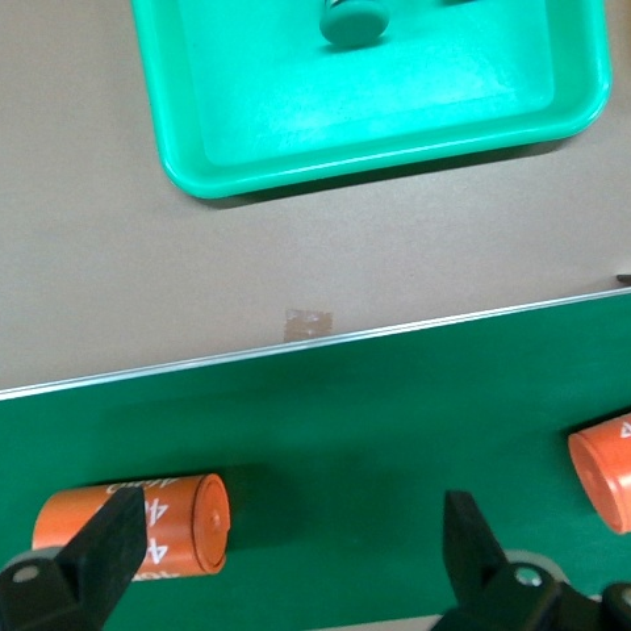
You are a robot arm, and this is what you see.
The green plastic tray at pixel column 260, row 105 — how far ahead of the fingertips along the approach axis?
Answer: Approximately 16.4 centimeters.
how much to move the arm left or right and up or down so it lines up with the green plastic tray at pixel column 260, row 105
Answer: 3.1 centimeters left and 17.0 centimeters up, then it's aligned.
